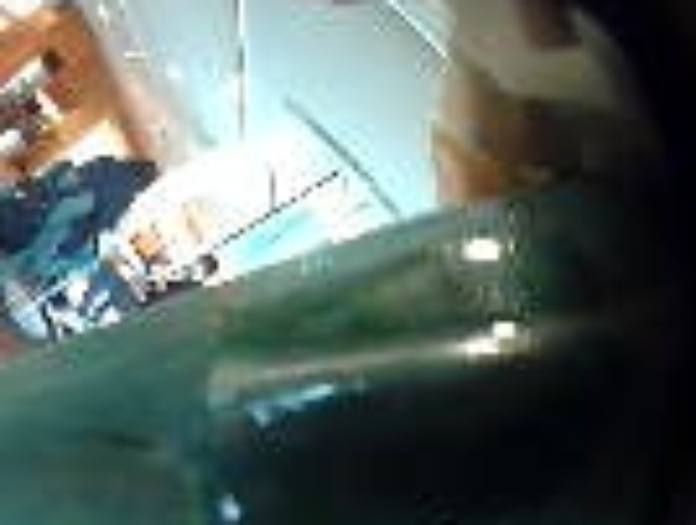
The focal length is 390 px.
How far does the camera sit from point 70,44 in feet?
17.95

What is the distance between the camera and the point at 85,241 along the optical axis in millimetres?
2373

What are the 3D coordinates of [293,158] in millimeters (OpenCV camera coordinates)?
(-468, -1057, 4508)

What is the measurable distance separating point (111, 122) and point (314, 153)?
12.269ft

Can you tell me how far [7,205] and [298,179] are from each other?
313.5cm

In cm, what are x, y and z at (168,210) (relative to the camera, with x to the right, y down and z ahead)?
(-218.7, -75.3, 510.5)

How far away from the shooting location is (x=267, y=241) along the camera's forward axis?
436.4 cm

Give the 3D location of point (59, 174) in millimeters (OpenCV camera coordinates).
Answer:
(-1565, -653, 2032)

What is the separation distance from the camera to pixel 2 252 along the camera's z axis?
182.3 centimetres

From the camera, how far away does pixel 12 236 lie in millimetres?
1851

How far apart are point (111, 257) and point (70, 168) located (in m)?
1.12

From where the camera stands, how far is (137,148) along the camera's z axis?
600.5 cm

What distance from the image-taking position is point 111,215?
2375 mm

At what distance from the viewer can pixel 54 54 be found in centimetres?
537.0

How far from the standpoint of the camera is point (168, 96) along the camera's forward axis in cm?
542.4
